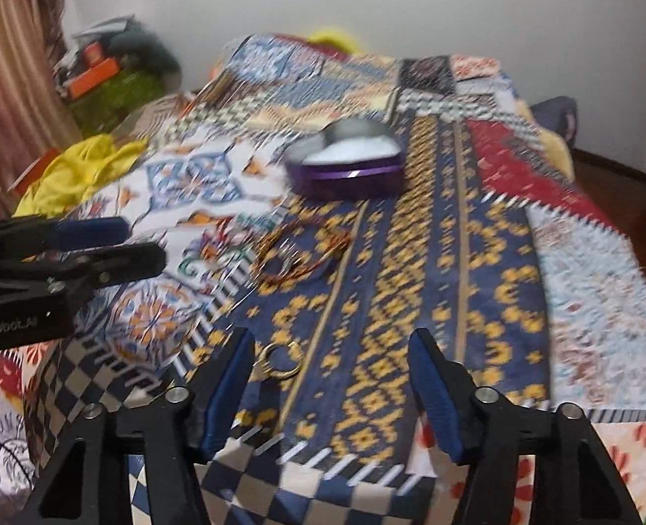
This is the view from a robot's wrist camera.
Of point <172, 193> and point <522, 96>, the lower depth value goes to point <172, 193>.
Point <328, 144> sits 26.9 cm from the camera.
From the viewpoint of this photo, point <114, 320> is 16.2 cm away.
The vector from point <494, 192> to point <114, 320> has a length of 28.7 cm.
